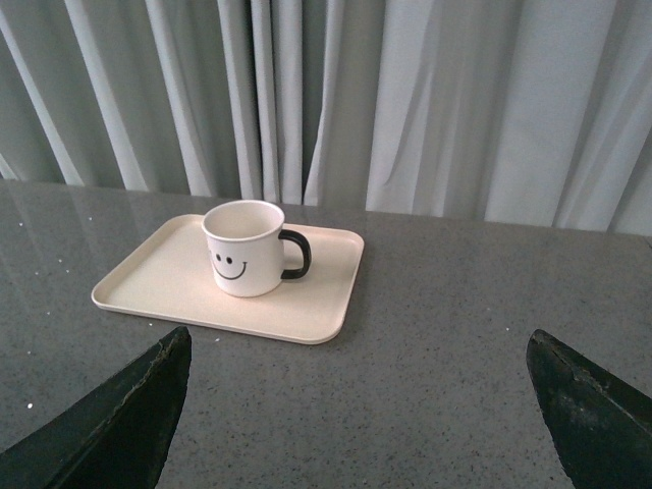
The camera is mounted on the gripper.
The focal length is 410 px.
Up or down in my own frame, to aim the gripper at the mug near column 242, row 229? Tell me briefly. It's down.
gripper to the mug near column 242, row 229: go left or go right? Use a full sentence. Relative to the end effector, the mug near column 242, row 229 falls on the left.
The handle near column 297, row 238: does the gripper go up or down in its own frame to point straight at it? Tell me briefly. You'd move down.
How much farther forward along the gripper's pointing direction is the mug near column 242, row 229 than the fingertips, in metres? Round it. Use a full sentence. Only counting the approach direction, the mug near column 242, row 229 is forward of the fingertip plane by 0.37 metres.
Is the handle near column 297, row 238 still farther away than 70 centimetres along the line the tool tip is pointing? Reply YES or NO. NO
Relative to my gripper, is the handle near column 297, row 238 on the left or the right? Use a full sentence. The handle near column 297, row 238 is positioned to the gripper's left.
